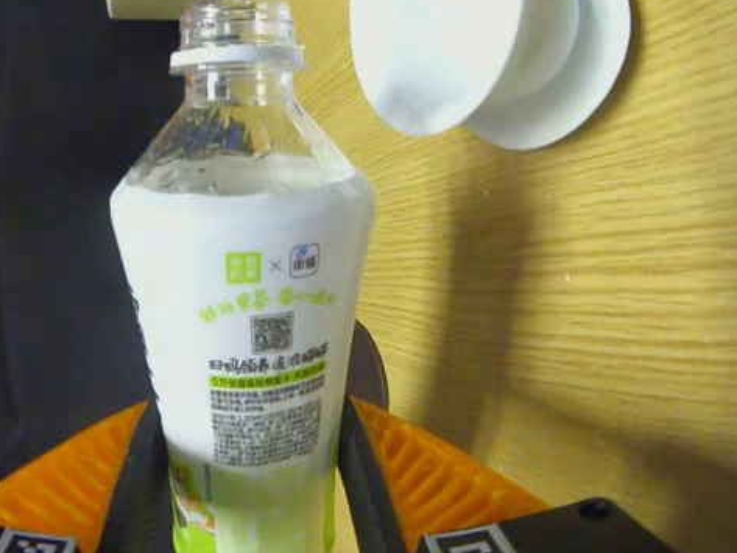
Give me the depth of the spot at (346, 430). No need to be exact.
5 in.
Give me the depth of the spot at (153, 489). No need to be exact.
4 in.
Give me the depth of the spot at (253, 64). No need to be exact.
3 in.
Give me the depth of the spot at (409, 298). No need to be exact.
9 in.
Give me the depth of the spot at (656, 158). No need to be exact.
4 in.
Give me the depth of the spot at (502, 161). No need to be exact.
6 in.
